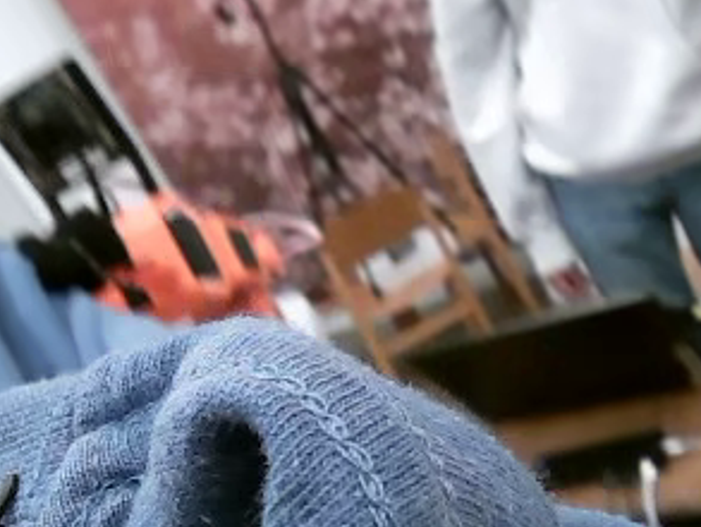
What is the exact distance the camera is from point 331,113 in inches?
94.23

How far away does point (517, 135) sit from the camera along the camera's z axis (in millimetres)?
1085

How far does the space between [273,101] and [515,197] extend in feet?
4.78

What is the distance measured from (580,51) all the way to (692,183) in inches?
8.33

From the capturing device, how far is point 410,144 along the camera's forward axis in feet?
7.69

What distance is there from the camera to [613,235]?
3.509 ft

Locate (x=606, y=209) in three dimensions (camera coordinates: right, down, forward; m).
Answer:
(0.331, -0.070, 1.056)

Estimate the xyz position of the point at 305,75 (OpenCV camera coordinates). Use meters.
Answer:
(-0.124, -0.522, 2.378)

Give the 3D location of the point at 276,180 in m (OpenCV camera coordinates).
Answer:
(-0.225, -0.249, 2.577)

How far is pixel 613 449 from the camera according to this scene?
2.719 ft

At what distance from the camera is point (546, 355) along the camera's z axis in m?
0.86

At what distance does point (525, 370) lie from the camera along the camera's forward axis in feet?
2.90

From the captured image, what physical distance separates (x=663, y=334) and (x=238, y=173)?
77.76 inches

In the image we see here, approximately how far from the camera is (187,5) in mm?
2445

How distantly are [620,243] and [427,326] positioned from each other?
3.469 ft

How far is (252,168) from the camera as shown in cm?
259.3
